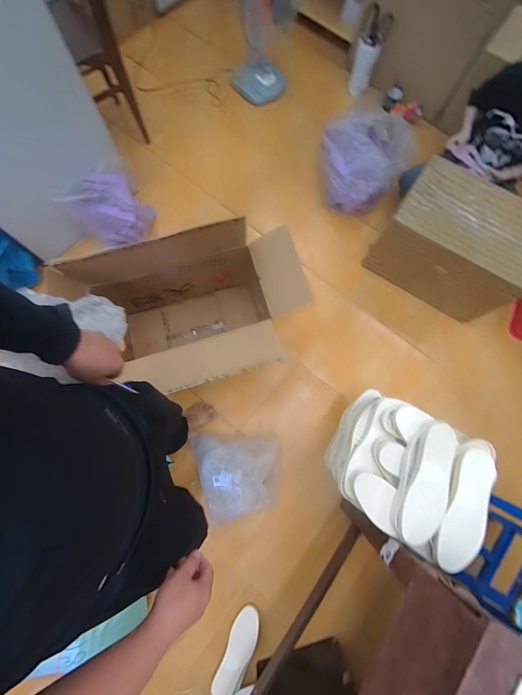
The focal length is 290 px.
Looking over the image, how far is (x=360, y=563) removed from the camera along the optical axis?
107.4 cm

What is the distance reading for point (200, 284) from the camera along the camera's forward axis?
119.5 cm

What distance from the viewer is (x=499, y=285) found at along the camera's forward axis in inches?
42.19

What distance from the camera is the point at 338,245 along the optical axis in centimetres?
141.1

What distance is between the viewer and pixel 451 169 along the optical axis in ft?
3.763

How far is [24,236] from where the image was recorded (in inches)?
42.50

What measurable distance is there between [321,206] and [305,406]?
37.79 inches

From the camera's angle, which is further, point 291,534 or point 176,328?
point 176,328

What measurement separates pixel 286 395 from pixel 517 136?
58.38 inches

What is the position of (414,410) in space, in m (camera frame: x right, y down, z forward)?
(0.426, 0.175, 0.798)

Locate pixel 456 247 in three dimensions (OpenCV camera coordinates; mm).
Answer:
(728, -372, 1076)

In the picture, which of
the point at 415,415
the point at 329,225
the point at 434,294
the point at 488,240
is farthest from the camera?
the point at 329,225

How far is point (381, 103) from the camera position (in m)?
1.692

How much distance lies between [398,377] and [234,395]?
0.736m

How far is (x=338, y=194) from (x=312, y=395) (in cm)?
93.3

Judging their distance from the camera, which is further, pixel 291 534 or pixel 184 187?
pixel 184 187

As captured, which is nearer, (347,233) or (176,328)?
(176,328)

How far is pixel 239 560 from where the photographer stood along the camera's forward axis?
3.456 ft

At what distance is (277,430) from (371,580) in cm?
60.9

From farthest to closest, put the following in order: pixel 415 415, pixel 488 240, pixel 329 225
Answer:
1. pixel 329 225
2. pixel 488 240
3. pixel 415 415

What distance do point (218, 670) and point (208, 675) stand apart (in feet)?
0.127

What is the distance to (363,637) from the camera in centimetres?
98.6

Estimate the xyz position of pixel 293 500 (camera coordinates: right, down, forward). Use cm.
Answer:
(12.4, 59.2, 111.2)
